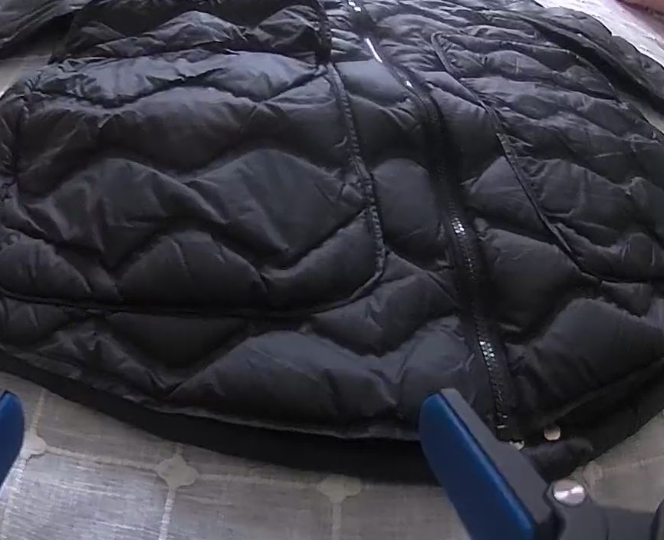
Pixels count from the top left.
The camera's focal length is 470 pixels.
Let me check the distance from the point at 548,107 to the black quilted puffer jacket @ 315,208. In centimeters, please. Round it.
21

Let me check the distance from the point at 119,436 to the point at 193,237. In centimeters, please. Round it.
10

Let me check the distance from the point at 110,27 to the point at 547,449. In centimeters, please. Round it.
40

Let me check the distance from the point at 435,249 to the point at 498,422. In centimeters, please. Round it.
9

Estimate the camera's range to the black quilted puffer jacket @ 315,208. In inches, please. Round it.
9

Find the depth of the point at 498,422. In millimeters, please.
194

